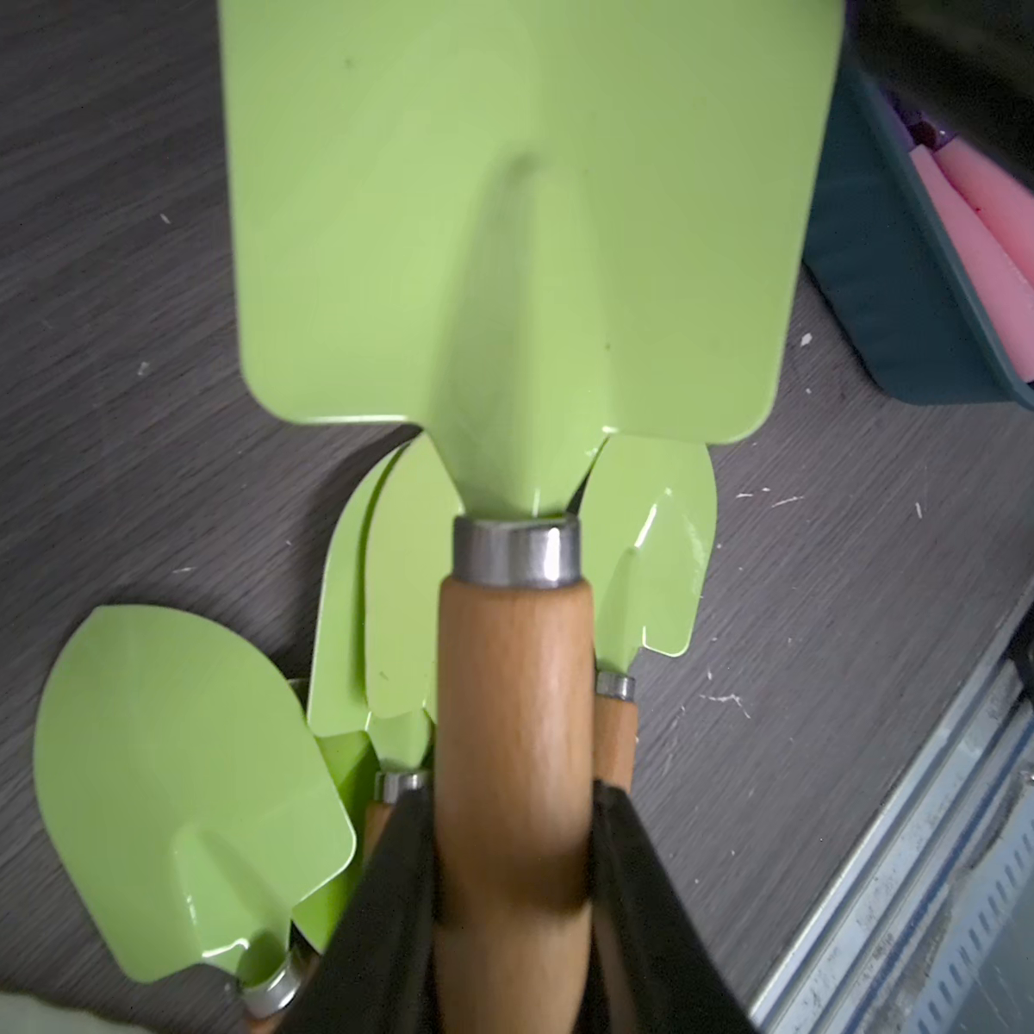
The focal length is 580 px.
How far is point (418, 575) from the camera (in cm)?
18.8
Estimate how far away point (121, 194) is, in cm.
16.5
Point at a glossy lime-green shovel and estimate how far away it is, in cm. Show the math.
Position in the image: (196, 820)
Opposite edges: (100, 607), (270, 979)
Apparent size = sqrt((270 - 100)**2 + (979 - 607)**2) = 409 px
Physical size ~ 10.9 cm
Distance = focal length * physical size / apparent size = 580 * 10.9 / 409 = 15.5 cm
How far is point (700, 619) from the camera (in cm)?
25.0
